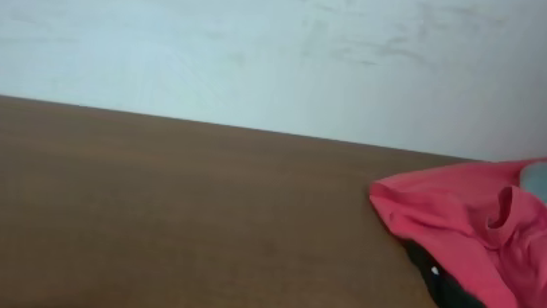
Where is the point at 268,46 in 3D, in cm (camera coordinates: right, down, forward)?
(-0.8, -14.0, 58.0)

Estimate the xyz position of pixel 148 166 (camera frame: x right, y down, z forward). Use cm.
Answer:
(-14.6, 1.4, 50.0)

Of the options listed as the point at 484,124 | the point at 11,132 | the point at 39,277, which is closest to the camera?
the point at 39,277

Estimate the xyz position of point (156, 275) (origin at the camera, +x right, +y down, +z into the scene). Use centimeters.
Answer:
(-9.5, 9.8, 34.6)

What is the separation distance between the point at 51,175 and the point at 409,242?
375 mm

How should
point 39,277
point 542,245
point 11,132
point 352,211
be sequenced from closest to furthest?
point 39,277, point 542,245, point 352,211, point 11,132

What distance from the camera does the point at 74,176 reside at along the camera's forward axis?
0.459m

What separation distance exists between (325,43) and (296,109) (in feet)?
0.318

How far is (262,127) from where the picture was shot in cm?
62.9

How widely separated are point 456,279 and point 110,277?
11.07 inches

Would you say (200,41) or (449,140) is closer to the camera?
(200,41)

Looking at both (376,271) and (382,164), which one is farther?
(382,164)

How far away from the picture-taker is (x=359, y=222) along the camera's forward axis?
1.481ft

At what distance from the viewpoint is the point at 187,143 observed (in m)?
0.566

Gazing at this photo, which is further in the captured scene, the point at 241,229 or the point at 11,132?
the point at 11,132

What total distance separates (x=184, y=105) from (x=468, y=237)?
1.315 ft

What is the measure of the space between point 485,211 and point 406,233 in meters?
0.096

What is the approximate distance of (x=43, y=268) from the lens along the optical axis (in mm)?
334

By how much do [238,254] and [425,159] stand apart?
13.48 inches

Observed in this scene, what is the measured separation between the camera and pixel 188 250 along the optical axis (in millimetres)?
377

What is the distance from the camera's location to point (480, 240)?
41.6 centimetres

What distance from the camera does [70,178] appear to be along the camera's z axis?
0.458 m

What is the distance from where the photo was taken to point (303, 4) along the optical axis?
0.555 m
